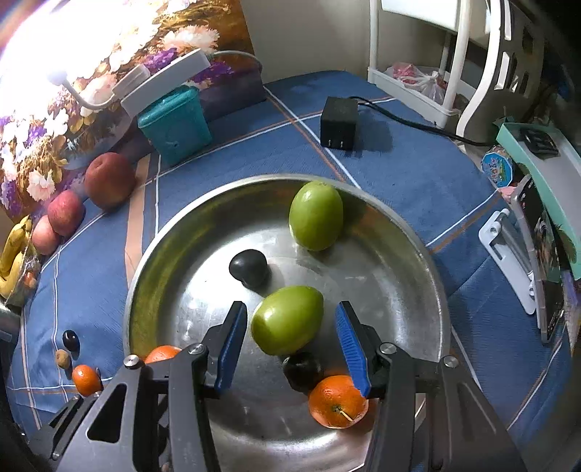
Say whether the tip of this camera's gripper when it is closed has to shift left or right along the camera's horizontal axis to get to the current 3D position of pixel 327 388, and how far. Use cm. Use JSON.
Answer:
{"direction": "right", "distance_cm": 2.2}

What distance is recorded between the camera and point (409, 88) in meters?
0.293

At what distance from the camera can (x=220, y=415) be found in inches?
5.08

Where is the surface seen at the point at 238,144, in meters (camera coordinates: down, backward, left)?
(-0.133, -0.255, 0.065)

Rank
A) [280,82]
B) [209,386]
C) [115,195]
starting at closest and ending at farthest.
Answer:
[209,386] → [115,195] → [280,82]

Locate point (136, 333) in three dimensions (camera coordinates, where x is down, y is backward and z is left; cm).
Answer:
(6.7, -13.8, 12.2)

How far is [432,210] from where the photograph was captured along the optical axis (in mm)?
185

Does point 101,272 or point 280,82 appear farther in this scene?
point 280,82

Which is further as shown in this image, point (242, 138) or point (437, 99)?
point (437, 99)

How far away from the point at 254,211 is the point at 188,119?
0.524 feet

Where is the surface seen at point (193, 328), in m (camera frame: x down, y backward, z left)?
(0.065, -0.163, 0.079)

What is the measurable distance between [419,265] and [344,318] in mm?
74

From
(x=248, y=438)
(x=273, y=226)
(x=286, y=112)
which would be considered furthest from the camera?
(x=286, y=112)

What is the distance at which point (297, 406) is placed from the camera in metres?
0.130

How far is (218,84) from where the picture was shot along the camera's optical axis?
25.7 centimetres

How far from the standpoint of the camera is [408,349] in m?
0.130

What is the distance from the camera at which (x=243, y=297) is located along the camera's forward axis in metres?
0.172

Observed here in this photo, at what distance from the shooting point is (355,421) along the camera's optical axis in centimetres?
9.9

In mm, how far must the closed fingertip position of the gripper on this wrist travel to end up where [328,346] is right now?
47

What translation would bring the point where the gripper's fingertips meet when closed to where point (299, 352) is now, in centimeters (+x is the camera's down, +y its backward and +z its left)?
(3.3, -0.9, -0.5)

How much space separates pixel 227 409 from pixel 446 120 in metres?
0.492

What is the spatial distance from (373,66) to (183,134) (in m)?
0.423

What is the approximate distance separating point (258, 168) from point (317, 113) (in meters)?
0.135

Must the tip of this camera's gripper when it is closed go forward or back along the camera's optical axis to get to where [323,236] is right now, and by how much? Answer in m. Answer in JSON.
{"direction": "forward", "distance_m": 0.025}

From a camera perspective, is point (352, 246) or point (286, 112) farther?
point (286, 112)

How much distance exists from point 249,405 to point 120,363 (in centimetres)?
13.7

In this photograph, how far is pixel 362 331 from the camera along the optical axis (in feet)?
0.293
